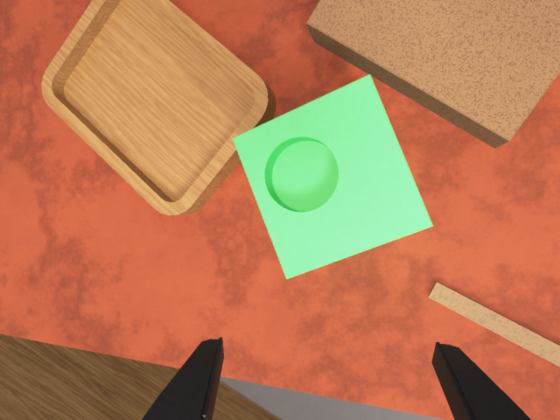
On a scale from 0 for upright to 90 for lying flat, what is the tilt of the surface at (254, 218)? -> approximately 90°
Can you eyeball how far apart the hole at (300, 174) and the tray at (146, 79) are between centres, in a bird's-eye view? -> approximately 12 cm
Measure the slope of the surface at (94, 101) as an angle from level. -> approximately 0°
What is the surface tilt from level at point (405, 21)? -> approximately 0°
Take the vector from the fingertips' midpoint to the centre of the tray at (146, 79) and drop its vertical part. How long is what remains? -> approximately 17 cm
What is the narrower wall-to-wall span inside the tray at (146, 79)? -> approximately 9 cm
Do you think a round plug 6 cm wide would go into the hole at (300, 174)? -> no
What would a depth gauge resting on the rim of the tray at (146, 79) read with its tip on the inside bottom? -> approximately 1 cm
